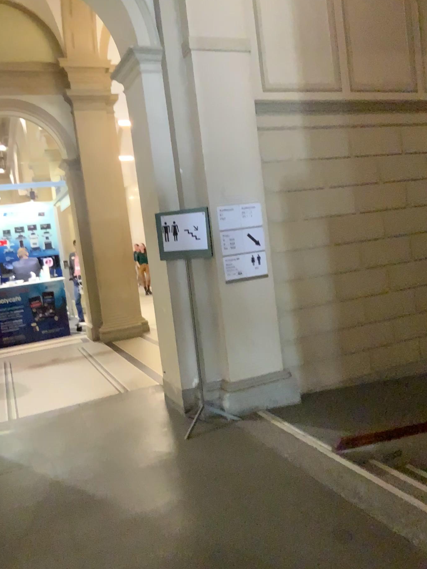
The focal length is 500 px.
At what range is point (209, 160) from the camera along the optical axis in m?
4.30

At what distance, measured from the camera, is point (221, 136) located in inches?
169

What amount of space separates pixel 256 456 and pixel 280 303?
1544mm

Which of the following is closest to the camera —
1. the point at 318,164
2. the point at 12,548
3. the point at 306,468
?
the point at 12,548

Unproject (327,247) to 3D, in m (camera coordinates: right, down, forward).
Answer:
(1.11, -0.36, 4.89)

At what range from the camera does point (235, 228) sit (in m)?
4.37

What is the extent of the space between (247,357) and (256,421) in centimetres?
57

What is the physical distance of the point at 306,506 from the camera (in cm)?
281

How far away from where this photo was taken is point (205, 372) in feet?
14.7

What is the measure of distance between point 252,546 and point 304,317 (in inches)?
104

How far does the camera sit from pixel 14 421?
4857 mm

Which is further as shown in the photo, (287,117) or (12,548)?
(287,117)

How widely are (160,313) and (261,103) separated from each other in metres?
2.16

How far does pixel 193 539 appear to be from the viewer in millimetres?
2639

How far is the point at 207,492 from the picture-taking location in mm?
3114

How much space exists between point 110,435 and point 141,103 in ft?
9.52

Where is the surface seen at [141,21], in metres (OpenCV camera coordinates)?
(-0.62, -2.26, 4.30)

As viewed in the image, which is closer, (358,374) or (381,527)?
(381,527)

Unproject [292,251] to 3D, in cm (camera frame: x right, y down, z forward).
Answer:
(75, -31, 480)

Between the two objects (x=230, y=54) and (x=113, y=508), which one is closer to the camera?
(x=113, y=508)

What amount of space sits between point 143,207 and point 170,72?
3.87 feet

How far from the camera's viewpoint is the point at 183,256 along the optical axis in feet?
14.1

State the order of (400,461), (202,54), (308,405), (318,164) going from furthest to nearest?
(318,164), (308,405), (202,54), (400,461)
